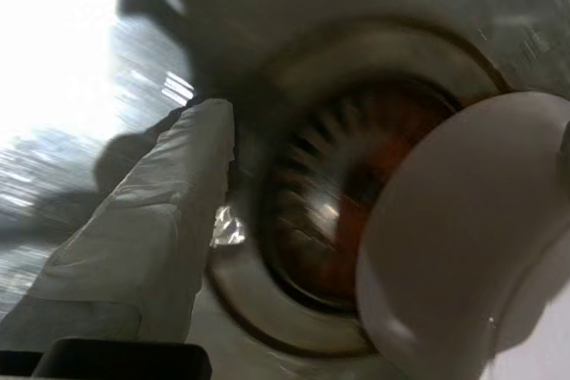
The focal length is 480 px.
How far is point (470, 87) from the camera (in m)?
0.17
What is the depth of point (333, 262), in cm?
16.5
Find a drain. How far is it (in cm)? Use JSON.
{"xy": [355, 136], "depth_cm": 15.8}
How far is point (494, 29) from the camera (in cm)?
16.4
